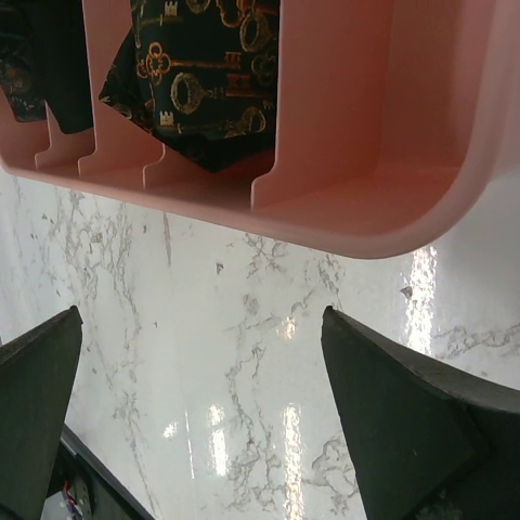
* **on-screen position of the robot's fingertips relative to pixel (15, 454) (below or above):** above
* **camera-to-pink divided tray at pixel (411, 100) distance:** 0.16 meters
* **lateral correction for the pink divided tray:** right
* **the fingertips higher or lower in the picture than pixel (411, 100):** lower
